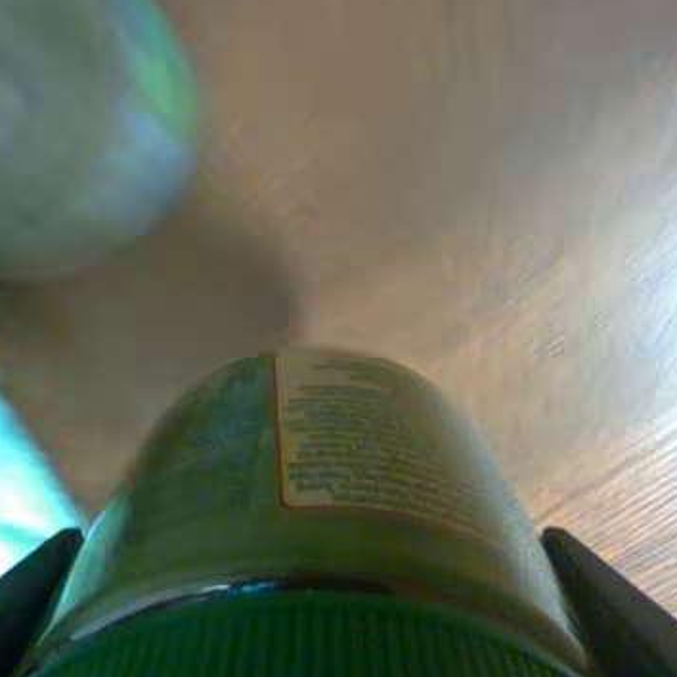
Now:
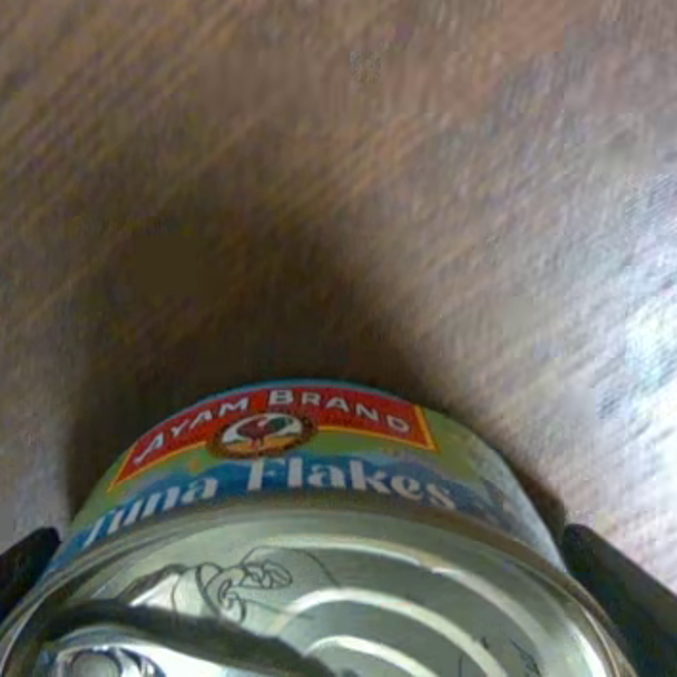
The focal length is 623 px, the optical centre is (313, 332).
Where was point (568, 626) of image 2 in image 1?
moved
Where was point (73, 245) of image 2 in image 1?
out of view
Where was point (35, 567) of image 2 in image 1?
on the gripper
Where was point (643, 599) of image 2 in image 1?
on the gripper
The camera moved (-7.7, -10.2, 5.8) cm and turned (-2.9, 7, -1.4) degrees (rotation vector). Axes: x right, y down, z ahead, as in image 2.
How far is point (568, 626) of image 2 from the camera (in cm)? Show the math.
Same point in image 1: it moved, so can't triangulate
Depth by eye ≈ 6.6 cm
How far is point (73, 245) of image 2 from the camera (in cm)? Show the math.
Same point in image 1: out of view, so can't triangulate
Depth by eye ≈ 8.3 cm
